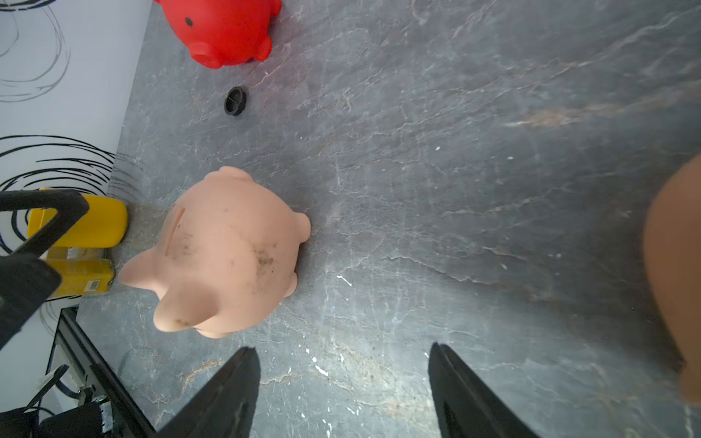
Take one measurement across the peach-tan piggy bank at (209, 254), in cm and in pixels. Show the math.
True size ≈ 9.8 cm
Edges: (165, 218), (275, 307)
Apparent size = √((275 - 165)² + (307 - 218)²) = 141 px
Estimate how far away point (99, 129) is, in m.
0.519
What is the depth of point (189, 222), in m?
0.160
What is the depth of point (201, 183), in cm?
18.0
